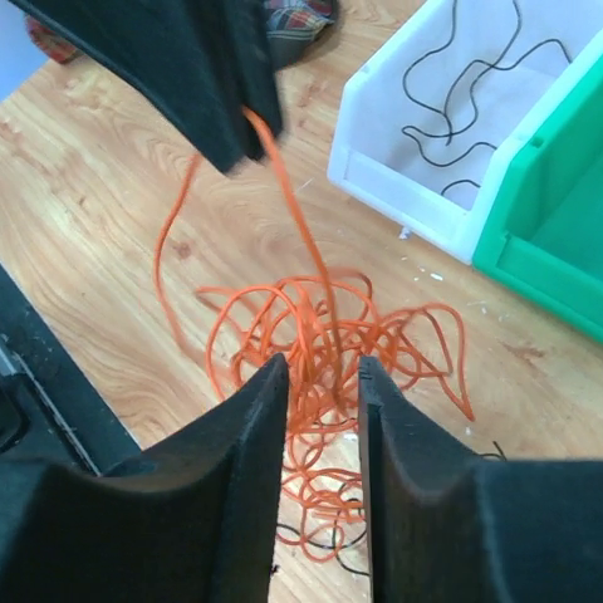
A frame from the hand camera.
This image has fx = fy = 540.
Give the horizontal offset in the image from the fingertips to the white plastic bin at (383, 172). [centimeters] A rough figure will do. It's 3 centimeters right.
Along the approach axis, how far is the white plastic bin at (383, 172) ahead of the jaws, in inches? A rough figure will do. The white plastic bin at (383, 172) is 8 inches ahead.
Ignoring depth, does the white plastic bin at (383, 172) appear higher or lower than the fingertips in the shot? The white plastic bin at (383, 172) is higher in the shot.
